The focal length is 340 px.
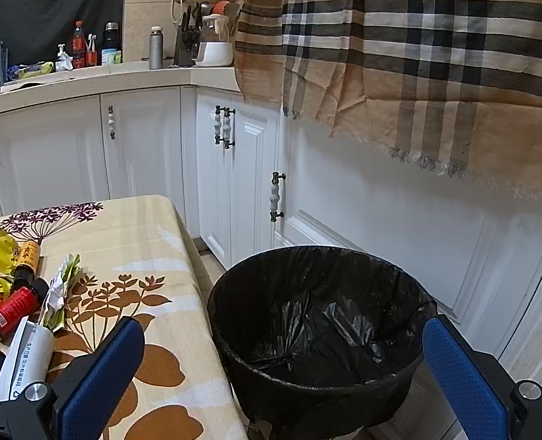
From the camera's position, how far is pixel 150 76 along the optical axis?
3.472ft

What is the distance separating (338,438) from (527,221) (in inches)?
14.83

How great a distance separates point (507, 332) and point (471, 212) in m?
0.171

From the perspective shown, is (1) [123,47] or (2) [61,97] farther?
(1) [123,47]

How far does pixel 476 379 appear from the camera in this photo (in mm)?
71

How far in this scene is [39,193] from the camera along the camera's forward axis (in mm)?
1020

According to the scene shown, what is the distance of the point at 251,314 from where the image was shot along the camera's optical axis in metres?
0.490

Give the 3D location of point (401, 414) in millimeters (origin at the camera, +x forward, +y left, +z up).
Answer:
(552, -253, -384)

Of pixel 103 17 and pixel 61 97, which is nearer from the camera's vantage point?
pixel 61 97

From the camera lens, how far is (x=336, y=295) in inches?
20.17

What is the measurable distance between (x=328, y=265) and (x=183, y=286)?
0.907ft

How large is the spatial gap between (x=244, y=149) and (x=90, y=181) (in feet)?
2.057

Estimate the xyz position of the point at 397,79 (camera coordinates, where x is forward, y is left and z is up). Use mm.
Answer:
(381, -158, 179)

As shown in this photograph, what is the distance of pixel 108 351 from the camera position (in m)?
0.089

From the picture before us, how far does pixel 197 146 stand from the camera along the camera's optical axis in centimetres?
126.6

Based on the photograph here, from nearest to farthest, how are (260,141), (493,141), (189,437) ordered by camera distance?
(189,437), (493,141), (260,141)

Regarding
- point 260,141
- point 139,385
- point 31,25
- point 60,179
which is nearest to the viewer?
point 139,385

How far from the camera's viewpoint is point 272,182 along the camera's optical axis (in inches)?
29.71

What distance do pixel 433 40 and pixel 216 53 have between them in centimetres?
115.9

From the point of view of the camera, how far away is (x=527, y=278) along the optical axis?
321mm

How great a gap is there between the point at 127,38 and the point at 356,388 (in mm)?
1756

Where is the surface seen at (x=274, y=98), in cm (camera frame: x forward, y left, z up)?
(65.4, -0.6, 24.5)

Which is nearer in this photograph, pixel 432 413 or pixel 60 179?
pixel 432 413
